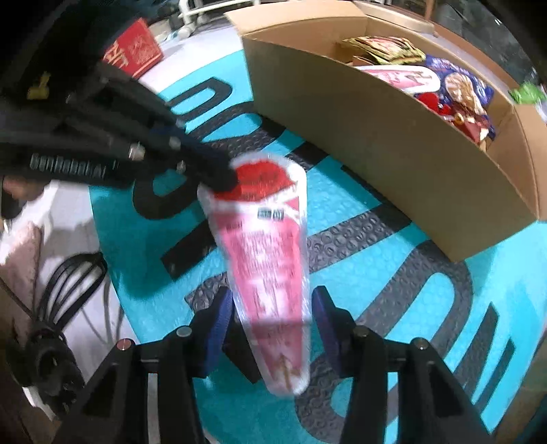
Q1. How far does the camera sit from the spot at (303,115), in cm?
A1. 14.2

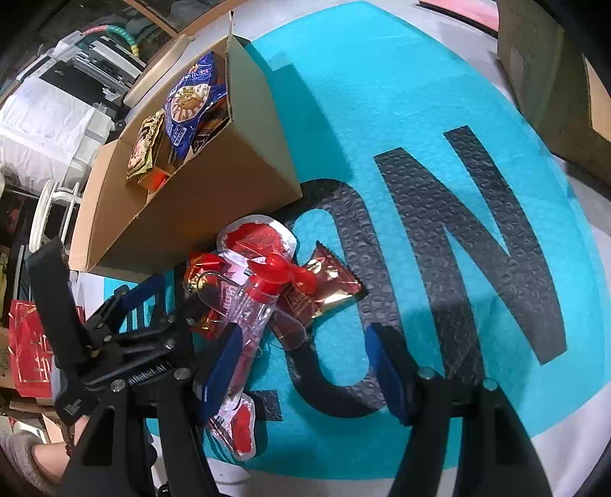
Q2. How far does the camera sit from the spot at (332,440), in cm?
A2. 12.5

